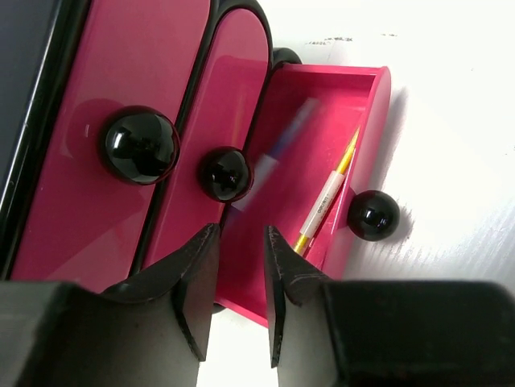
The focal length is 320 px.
Input: To pick up the small black knob seen at (138, 137), how wide is it across? No need to be exact. Tell me briefly.
Output: The small black knob seen at (138, 137) is approximately 3 centimeters in width.
Input: Distance of the small black knob seen at (138, 137) from the lens? No need to be exact. Tell me briefly.
Output: Looking through the camera, the small black knob seen at (138, 137) is about 12 centimeters away.
